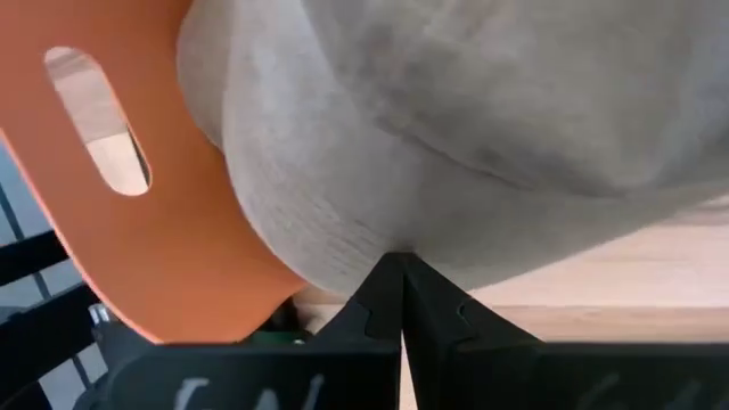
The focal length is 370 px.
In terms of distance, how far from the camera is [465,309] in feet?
0.228

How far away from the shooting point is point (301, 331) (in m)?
0.260

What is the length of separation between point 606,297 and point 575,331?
27mm

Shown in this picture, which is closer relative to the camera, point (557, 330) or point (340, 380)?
point (340, 380)

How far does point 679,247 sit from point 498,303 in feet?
0.301

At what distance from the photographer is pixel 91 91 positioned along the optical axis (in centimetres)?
25.7

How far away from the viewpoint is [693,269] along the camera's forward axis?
7.02 inches

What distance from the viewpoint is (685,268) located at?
0.588 ft

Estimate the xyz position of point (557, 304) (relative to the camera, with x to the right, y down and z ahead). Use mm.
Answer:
(106, 54, 205)

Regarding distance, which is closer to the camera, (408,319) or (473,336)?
(473,336)

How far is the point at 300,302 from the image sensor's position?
0.857 feet

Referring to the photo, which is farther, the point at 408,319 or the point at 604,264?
the point at 604,264

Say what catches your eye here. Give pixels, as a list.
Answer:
- grey hat (457, 136)

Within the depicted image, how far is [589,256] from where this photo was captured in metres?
0.192

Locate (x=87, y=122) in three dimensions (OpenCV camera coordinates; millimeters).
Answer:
(-206, -63, 268)

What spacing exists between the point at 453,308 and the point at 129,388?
0.173 feet

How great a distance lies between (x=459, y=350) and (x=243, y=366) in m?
0.035

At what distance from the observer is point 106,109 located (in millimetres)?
258
